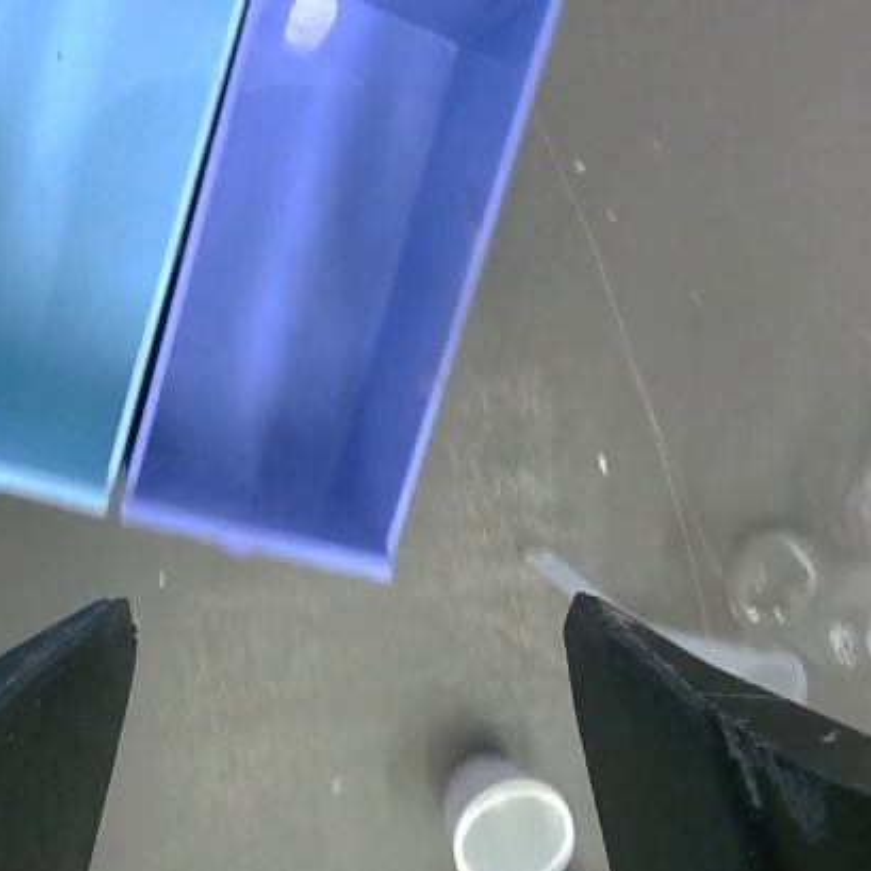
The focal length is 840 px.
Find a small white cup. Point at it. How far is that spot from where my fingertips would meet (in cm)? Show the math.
Where the fingertips would meet: pixel (346, 619), depth ≈ 14.9 cm
Small white cup: pixel (512, 829), depth ≈ 30.0 cm
Ahead = object depth - fingertip depth = 30.0 - 14.9 = 15.1 cm
Right of the fingertips ≈ 6.1 cm
Down from the fingertips ≈ 9.6 cm
Total distance = √(ahead² + right² + down²) = √(15.1² + 6.1² + 9.6²) = 18.9 cm
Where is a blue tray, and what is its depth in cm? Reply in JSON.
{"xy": [369, 128], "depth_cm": 27.1}
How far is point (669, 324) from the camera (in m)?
0.306
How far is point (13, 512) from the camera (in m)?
0.278
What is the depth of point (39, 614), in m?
0.286
